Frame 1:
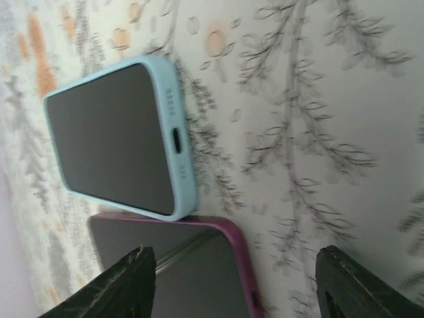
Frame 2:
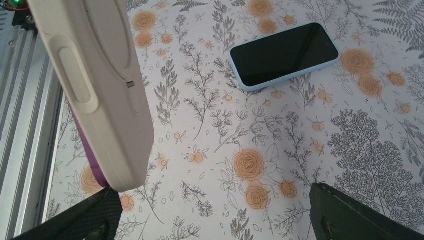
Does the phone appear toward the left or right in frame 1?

Left.

